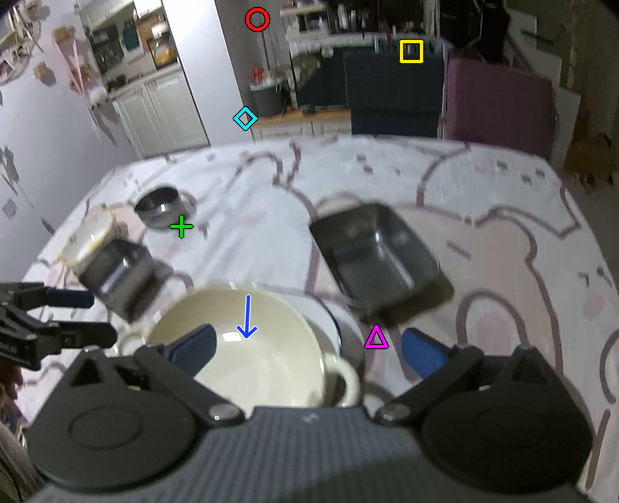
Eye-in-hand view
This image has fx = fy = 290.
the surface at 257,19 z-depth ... 170.2 cm.
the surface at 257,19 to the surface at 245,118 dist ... 93.0 cm.
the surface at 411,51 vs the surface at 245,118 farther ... The surface at 245,118.
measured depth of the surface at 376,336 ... 27.5 cm.
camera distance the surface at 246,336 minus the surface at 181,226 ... -18.4 cm.
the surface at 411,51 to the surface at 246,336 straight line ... 197.7 cm.
